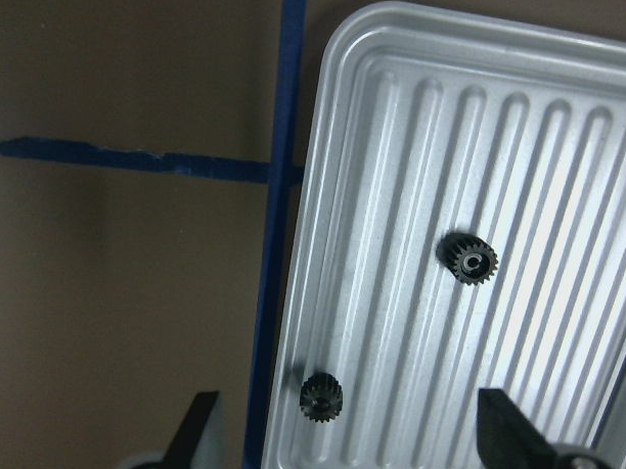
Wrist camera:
> How far from the camera would you say the spot at pixel column 260, row 324 is, in centimeters?
24.0 centimetres
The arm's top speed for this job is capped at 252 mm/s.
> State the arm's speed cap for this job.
The arm's speed is capped at 252 mm/s.
> Estimate how far the spot at pixel column 182, row 348 lies from the spot at pixel column 542, row 267 in the physical scene. I need it in centimeters.
18.6 centimetres
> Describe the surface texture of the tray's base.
It has long, parallel raised ridges.
> Is the ribbed metal tray near column 393, row 113 at less than 10 centimetres from the camera? Answer yes or no.
no
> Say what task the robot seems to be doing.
Picking up small gears
> Compute the depth of the spot at pixel column 191, row 29 in camera coordinates. I need it in centimeters.
20.0 centimetres
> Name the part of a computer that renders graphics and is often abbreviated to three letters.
The GPU
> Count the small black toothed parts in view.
There are two small black toothed parts.
